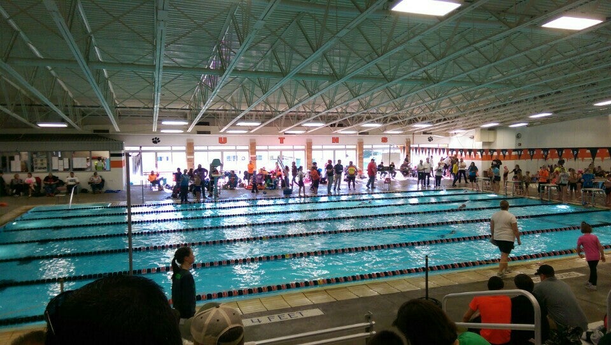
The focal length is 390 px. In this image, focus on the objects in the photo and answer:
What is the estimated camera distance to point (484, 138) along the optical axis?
25547 millimetres

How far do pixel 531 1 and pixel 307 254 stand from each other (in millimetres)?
5837

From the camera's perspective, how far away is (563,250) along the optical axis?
7.64 m

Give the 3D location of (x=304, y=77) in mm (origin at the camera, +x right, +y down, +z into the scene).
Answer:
(-25, -2451, 10000)

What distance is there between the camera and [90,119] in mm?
20172

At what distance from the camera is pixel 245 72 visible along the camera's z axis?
918cm

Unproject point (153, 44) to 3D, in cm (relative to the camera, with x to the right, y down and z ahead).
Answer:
(-316, -268, 805)

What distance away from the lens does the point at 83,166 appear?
62.7ft

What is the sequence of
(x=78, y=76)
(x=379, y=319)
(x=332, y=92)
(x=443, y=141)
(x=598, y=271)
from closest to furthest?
(x=379, y=319) → (x=598, y=271) → (x=78, y=76) → (x=332, y=92) → (x=443, y=141)

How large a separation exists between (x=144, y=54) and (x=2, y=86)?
6.00m

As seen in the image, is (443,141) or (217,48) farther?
(443,141)

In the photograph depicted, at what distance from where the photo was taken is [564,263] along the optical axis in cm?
645

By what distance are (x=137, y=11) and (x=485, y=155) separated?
2325 centimetres

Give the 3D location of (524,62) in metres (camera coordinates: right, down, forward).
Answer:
(6.85, -3.45, 12.12)

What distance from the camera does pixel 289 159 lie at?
25688 millimetres

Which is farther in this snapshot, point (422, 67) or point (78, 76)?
point (78, 76)

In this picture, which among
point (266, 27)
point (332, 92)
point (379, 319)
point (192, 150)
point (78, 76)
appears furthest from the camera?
point (192, 150)

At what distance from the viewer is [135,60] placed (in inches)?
389

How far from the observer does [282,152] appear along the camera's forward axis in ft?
83.6

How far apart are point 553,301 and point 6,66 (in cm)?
935

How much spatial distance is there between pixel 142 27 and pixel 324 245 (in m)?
5.85

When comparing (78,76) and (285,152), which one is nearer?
(78,76)

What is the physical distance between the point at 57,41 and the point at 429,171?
1564 centimetres
